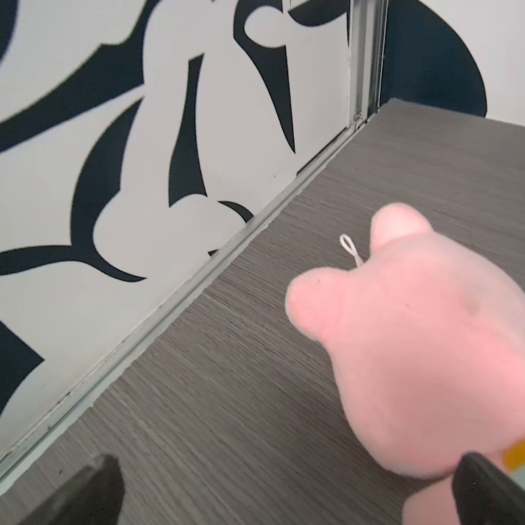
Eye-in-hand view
How big is the sideways gap from the hand to the pink plush toy at pixel <420, 354>, and which way? -> Right: 2.2 in.
What's the along-axis gap between the gripper tips and the pink plush toy at pixel <420, 354>? -> ~2.0 in.
